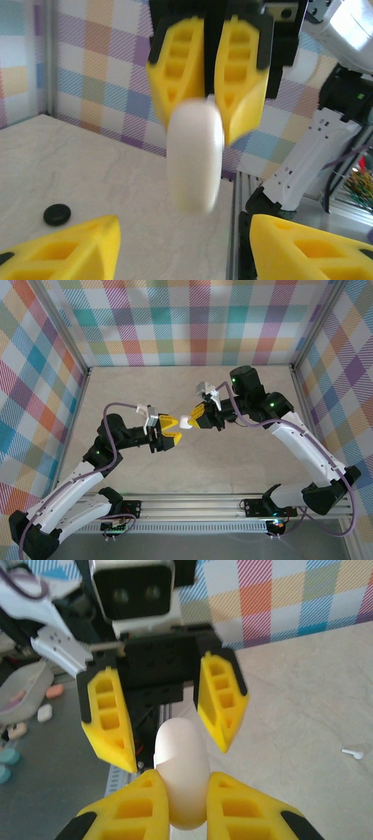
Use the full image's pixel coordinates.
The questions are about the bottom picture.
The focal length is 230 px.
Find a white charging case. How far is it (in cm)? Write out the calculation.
Location: (181, 764)
Edges: (171, 718), (196, 827)
Apparent size = √((196 − 171)² + (827 − 718)²) = 112 px
True size ≈ 4.2 cm
Depth = focal length × true size ÷ apparent size = 230 × 4.2 ÷ 112 = 8.6 cm
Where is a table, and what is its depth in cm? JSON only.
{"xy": [304, 694], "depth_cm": 54.2}
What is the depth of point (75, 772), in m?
0.562
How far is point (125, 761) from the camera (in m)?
0.126
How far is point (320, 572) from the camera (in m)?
0.605
